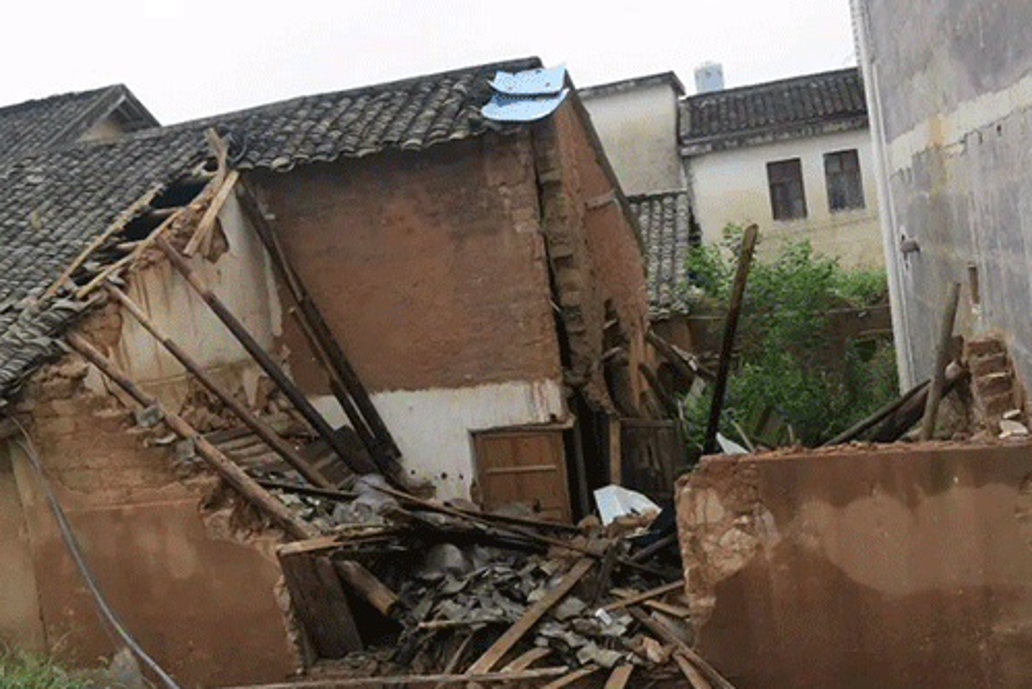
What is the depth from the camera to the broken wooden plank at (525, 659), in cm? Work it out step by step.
Edges: (506, 673), (548, 647)
Physical size parallel to the image plane ≈ 36.5 cm
Apparent size = sqrt((548 - 506)^2 + (673 - 647)^2) = 49 px
Focal length ≈ 1100 px
Distance = focal length * physical size / apparent size = 1100 * 36.5 / 49 = 819.4 cm
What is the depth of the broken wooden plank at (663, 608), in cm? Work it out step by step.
Edges: (643, 603), (689, 615)
Physical size parallel to the image plane ≈ 35.7 cm
Apparent size = sqrt((689 - 643)^2 + (615 - 603)^2) = 48 px
Distance = focal length * physical size / apparent size = 1100 * 35.7 / 48 = 818.1 cm
